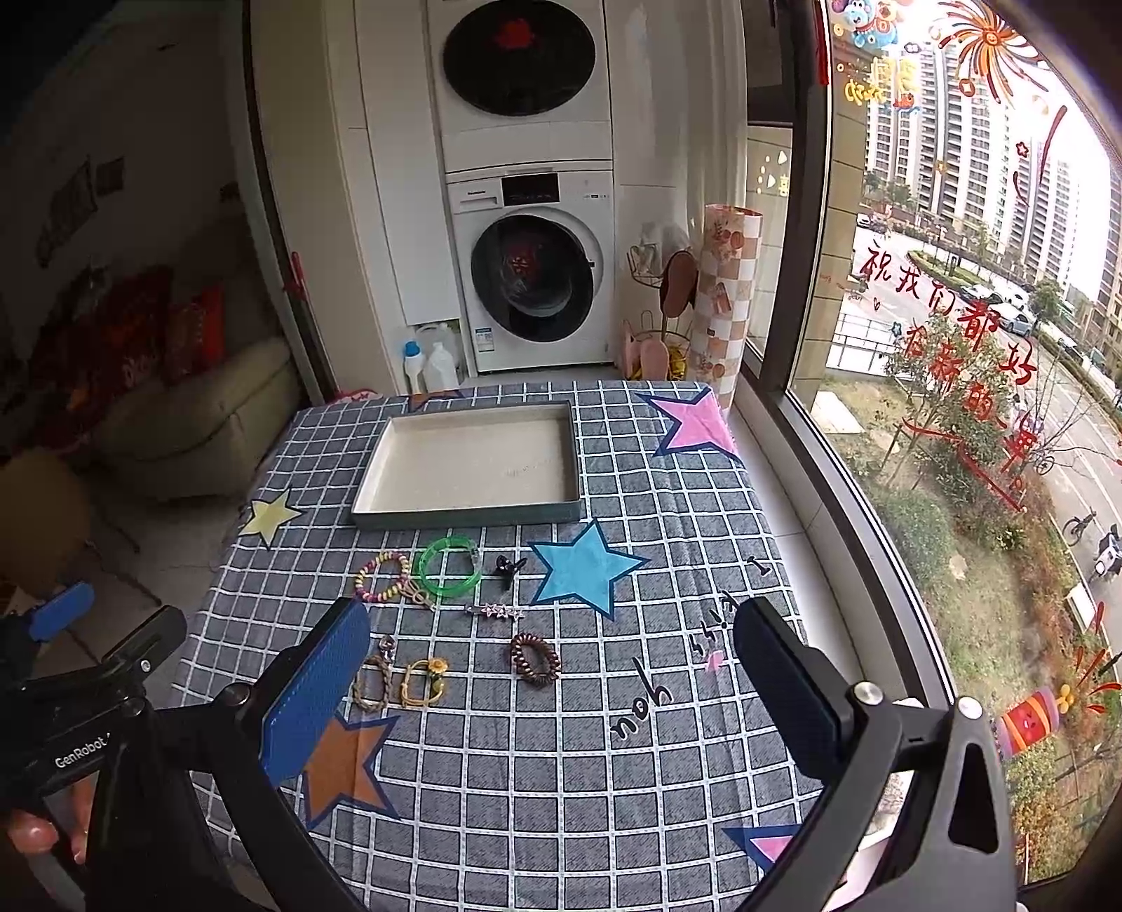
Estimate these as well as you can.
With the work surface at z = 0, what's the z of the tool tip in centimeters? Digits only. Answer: 29.1
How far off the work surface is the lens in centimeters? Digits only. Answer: 40.7
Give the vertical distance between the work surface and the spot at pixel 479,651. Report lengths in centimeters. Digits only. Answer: 0.0
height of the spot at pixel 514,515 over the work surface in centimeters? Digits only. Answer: 1.9
